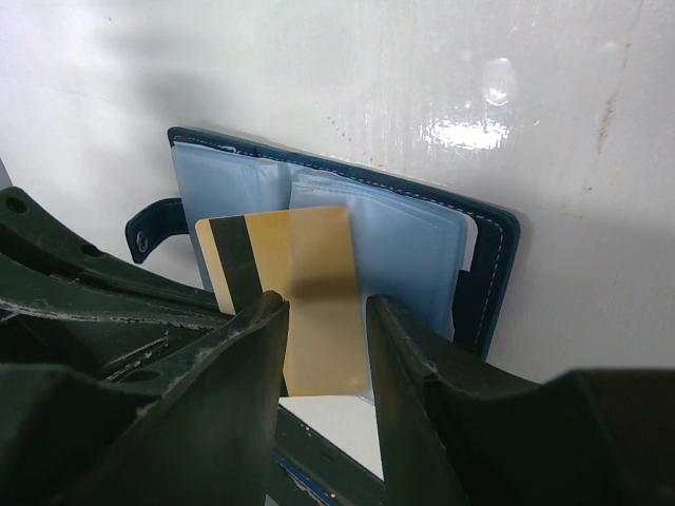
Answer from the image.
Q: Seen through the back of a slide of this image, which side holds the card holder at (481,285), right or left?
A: left
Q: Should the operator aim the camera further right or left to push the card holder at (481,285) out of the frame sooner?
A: left
